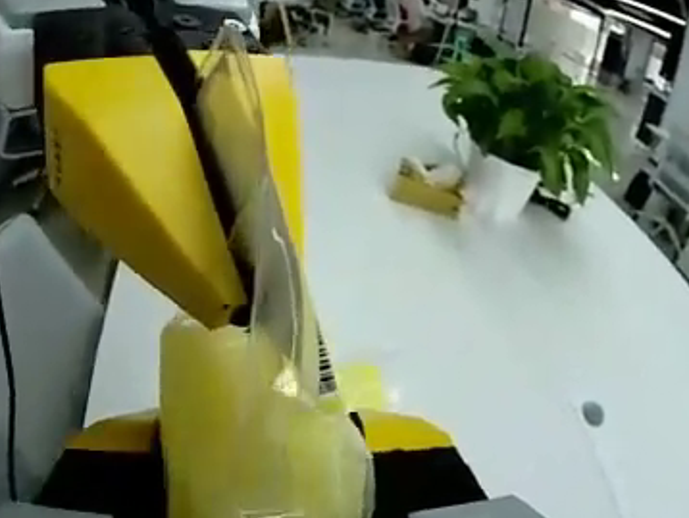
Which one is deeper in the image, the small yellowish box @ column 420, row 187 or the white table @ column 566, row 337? The small yellowish box lies farther out.
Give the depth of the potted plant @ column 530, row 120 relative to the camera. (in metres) The potted plant @ column 530, row 120 sits about 0.599 metres away.
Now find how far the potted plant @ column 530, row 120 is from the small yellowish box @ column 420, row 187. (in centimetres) About 23.4 centimetres apart.
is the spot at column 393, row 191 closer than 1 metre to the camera yes
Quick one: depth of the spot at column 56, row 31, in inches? About 2.1 inches.
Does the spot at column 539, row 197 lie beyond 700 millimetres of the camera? yes
